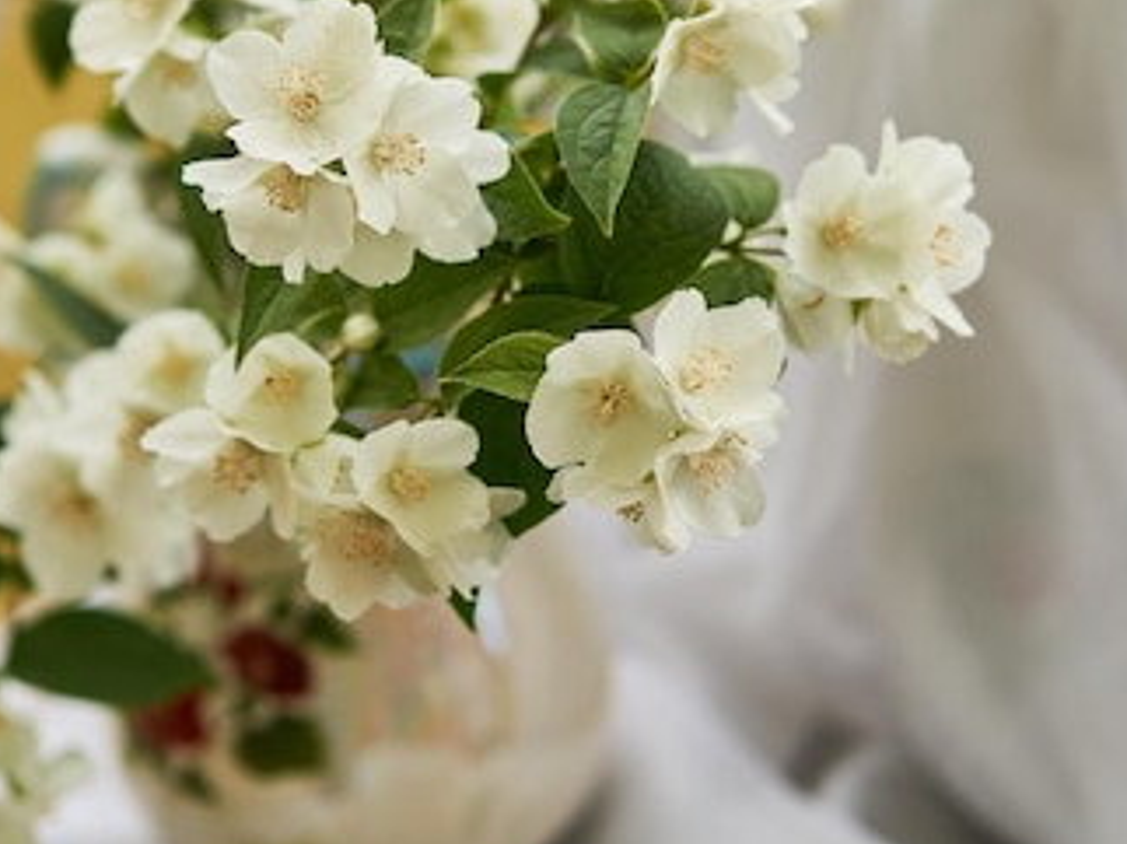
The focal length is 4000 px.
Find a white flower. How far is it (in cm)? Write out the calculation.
Position in the image: (887, 239)
Endpoints: (852, 148), (922, 348)
Size in the image = sqrt((922 - 852)**2 + (348 - 148)**2) = 212 px
Real size ~ 3.9 cm
Distance from the camera = focal length * real size / size in the image = 4000 * 3.9 / 212 = 73.6 cm
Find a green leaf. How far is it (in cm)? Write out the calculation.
Position in the image: (103, 660)
Endpoints: (12, 646), (208, 674)
Size in the image = sqrt((208 - 12)**2 + (674 - 646)**2) = 198 px
Real size ~ 4.3 cm
Distance from the camera = focal length * real size / size in the image = 4000 * 4.3 / 198 = 86.9 cm
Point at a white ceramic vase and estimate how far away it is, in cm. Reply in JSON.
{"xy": [404, 758], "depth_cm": 93.0}
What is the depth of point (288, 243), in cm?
72.5
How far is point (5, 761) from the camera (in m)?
0.895
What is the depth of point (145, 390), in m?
0.821
